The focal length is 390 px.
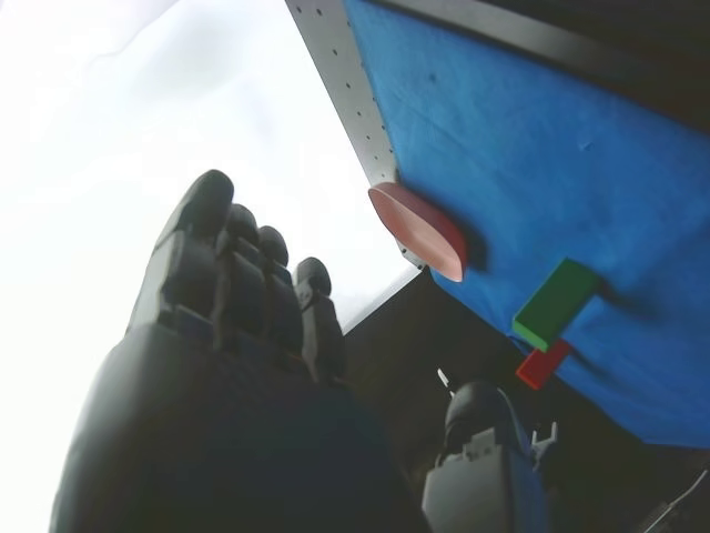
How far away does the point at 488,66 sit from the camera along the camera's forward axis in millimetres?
153

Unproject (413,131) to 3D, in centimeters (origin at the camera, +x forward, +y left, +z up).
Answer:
(24.8, -3.3, 11.2)

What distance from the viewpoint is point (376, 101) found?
24.9 centimetres

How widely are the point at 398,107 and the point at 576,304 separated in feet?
0.54

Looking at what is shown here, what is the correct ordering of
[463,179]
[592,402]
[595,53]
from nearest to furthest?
[595,53] < [463,179] < [592,402]

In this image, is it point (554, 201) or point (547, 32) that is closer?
point (547, 32)

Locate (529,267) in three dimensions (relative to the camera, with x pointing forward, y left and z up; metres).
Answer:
(0.298, -0.130, 0.028)

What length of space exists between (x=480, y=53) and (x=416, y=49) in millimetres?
39

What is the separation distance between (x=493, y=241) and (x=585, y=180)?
0.14 m

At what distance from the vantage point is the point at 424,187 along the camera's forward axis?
1.038 feet

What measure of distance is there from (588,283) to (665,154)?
11.5cm

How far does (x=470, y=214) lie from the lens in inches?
11.63

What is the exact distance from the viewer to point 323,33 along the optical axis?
22.1 centimetres

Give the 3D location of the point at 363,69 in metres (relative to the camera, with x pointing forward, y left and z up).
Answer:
(0.224, 0.000, 0.139)

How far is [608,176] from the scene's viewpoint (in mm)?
156

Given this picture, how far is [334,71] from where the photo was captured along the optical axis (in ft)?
0.83

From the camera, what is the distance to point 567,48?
12.2cm

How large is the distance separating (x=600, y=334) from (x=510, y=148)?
195 millimetres

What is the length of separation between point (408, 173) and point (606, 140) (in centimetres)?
18.9

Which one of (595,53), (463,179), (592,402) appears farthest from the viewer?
(592,402)

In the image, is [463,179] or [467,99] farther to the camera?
[463,179]

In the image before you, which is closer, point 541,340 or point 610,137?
point 610,137

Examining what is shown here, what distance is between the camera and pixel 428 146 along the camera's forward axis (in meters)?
0.25
